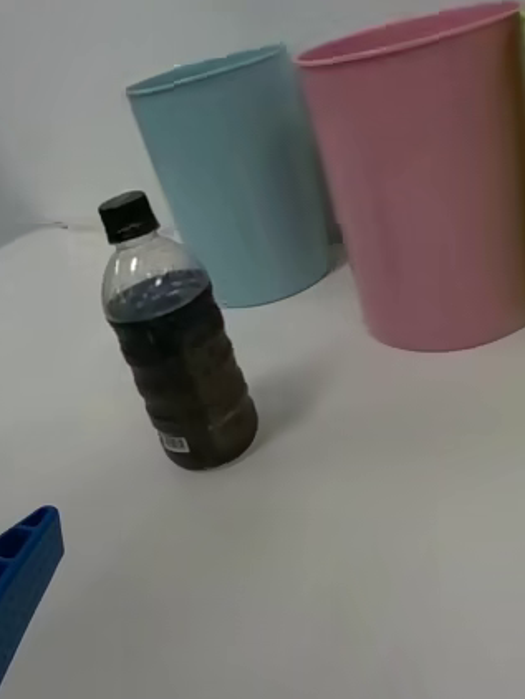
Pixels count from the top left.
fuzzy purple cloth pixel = no fuzzy purple cloth in view
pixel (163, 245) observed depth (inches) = 15.7
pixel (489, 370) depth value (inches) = 17.7
